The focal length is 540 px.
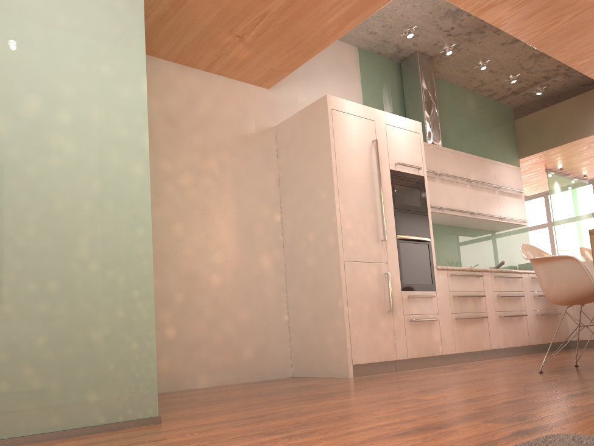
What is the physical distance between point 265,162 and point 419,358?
2.19 m

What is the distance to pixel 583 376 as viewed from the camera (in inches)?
113

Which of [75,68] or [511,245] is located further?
[511,245]

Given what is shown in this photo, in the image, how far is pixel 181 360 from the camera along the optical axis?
13.0 ft

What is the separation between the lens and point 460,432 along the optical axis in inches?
59.9

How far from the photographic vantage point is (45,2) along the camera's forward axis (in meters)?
2.32

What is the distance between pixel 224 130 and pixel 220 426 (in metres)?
3.14

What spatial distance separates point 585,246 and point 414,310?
17.3ft

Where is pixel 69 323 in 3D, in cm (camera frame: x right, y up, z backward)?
(-89, -39, -207)

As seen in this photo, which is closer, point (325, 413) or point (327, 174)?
point (325, 413)

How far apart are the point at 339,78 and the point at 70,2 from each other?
365cm

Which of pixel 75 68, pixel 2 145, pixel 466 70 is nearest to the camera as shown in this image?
pixel 2 145

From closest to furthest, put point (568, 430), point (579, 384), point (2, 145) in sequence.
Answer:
1. point (568, 430)
2. point (2, 145)
3. point (579, 384)

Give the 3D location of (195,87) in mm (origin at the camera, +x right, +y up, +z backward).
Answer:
(-841, 1122, -4596)

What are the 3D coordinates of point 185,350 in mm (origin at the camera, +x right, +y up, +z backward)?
(-845, -960, -4004)

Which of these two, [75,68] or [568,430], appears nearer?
[568,430]

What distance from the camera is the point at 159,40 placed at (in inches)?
165

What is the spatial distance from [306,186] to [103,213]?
2520 millimetres

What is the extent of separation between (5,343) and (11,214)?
0.48 m

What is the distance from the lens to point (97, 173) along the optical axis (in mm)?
2279

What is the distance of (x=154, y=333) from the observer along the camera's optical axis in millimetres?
2268

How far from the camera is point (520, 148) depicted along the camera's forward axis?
7663mm

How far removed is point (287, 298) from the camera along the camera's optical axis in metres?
4.69
